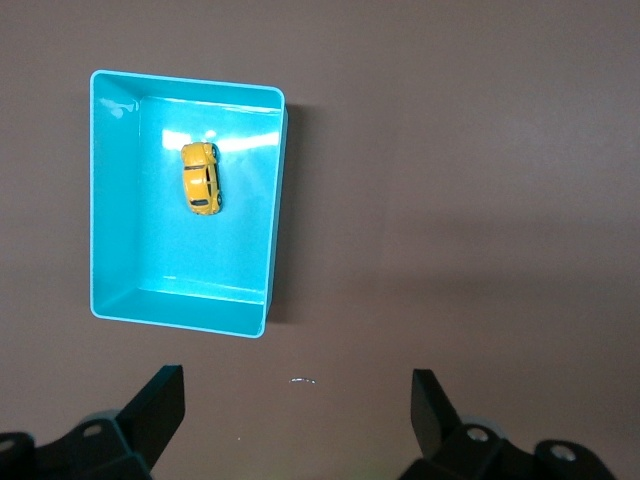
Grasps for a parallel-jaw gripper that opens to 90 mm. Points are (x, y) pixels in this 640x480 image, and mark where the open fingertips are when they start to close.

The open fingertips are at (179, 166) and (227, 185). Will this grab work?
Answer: Yes

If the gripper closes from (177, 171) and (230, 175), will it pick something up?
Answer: Yes

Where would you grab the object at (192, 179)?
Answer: [[175, 184], [232, 177]]

